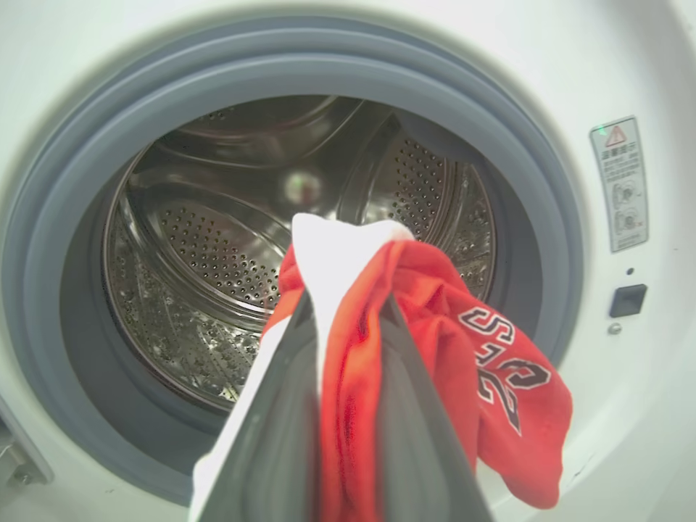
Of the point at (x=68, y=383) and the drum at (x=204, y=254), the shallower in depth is the point at (x=68, y=383).
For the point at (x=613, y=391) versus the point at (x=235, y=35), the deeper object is the point at (x=613, y=391).
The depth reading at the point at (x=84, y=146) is one hundred fifty-four millimetres.
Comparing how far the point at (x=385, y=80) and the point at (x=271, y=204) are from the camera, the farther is the point at (x=271, y=204).
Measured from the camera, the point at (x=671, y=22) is one hundred forty-five millimetres away.
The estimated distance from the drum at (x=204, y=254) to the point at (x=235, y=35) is five hundred ten millimetres.
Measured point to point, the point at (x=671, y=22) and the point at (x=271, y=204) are four hundred ninety-nine millimetres apart.
